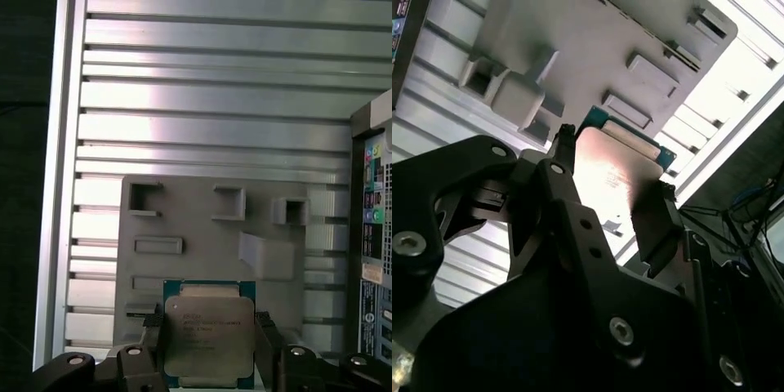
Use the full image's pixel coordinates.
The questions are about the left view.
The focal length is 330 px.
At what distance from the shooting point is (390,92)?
12.01 inches

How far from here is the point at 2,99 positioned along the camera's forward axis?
124.9 cm

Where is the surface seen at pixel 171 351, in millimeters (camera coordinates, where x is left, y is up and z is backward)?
(12, -73, -151)

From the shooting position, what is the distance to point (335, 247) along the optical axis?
1.267 ft

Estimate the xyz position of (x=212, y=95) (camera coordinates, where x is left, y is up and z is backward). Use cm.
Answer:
(-1.9, 12.2, -39.6)

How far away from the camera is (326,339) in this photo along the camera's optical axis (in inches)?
14.96

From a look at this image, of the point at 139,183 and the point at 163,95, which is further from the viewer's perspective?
the point at 163,95

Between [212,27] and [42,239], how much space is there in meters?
0.33

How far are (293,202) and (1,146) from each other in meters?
1.25

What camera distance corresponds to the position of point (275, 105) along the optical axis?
396 millimetres

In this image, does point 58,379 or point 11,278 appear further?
point 11,278

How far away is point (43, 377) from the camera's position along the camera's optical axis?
3.61 inches

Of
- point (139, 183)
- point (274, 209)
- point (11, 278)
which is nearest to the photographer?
point (139, 183)

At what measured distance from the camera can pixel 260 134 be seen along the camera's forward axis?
0.39m

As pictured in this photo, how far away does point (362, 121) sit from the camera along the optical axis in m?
0.36

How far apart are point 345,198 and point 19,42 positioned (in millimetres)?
1382

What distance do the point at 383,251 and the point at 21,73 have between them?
1386 millimetres
